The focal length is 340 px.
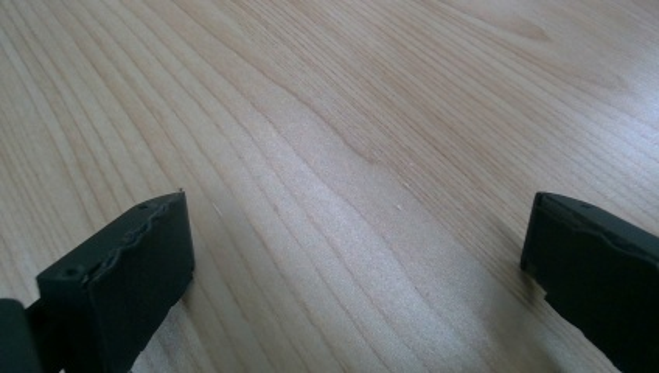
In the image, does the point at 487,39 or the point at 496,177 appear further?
the point at 487,39

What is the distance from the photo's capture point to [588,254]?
6.5cm

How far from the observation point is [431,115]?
0.118 meters

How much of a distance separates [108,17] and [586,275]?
18.5 cm

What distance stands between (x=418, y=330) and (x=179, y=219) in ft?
0.215

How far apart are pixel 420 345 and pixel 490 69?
0.102 meters

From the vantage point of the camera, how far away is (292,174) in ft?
0.354

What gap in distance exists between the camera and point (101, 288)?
52 mm

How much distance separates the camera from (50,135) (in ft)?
0.377

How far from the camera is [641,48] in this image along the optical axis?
13.2 centimetres

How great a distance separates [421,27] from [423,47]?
0.47 inches

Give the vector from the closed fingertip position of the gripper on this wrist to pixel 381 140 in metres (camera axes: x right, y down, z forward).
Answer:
(0.009, -0.022, 0.001)

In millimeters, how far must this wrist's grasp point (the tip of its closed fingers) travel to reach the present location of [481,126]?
51

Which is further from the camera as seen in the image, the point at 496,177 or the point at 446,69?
the point at 446,69

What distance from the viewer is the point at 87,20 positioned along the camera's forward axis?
5.54 inches

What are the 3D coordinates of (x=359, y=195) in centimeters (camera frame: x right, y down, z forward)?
(1.0, 0.3, 10.5)

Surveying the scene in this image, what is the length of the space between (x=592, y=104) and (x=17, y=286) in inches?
7.52

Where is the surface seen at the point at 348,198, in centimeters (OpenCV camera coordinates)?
(0.6, 0.4, 10.4)

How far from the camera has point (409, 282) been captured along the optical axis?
0.305ft

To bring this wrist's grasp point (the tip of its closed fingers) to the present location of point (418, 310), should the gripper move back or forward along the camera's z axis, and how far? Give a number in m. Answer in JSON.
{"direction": "back", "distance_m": 0.023}

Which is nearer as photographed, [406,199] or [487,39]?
[406,199]

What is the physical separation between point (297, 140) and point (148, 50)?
7.4 centimetres

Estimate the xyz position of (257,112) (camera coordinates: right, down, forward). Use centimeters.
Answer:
(-2.5, -2.6, 11.9)

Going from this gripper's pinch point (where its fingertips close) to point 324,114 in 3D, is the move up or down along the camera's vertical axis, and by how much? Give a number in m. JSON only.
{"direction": "up", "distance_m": 0.032}

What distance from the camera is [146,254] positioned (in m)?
0.063
